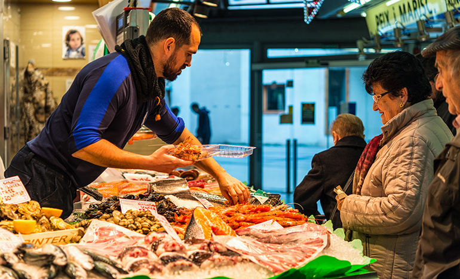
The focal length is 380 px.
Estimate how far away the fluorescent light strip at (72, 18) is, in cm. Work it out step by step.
Edge pixels: (63, 17), (79, 17)
Real size: about 23.4 cm
Apparent size = 79 - 63 = 16 px
Distance from the camera = focal length * real size / apparent size = 380 * 23.4 / 16 = 555.8 cm
